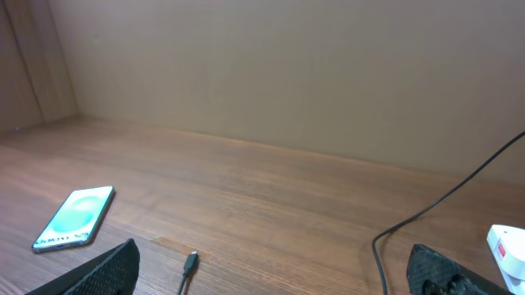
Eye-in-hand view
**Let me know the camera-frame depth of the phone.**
Around 0.382 metres.

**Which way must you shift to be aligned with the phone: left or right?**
Left.

